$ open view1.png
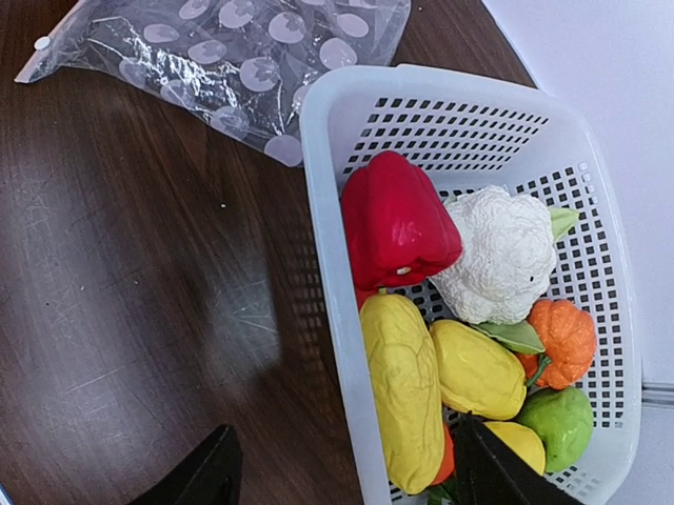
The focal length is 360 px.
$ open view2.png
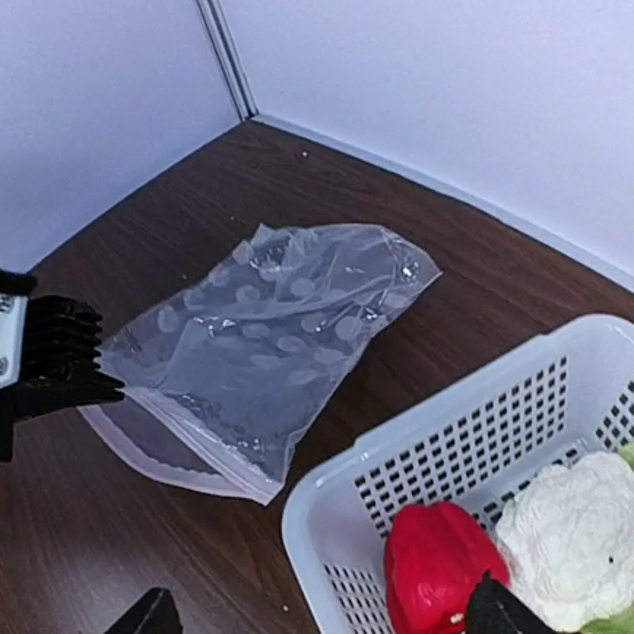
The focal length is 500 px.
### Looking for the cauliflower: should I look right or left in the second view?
right

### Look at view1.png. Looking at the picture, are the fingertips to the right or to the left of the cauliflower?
left

